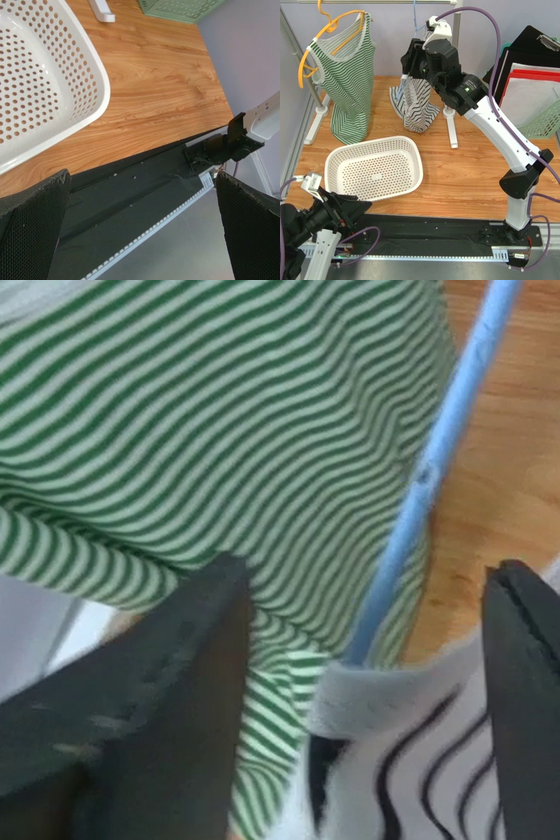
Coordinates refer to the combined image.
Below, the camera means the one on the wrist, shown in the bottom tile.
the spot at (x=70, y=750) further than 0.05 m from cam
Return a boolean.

True

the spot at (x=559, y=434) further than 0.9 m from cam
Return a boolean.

False

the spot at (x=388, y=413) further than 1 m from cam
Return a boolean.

False

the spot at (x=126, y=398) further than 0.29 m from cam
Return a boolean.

True

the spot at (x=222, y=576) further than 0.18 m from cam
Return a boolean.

False

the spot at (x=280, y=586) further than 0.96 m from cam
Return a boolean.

False

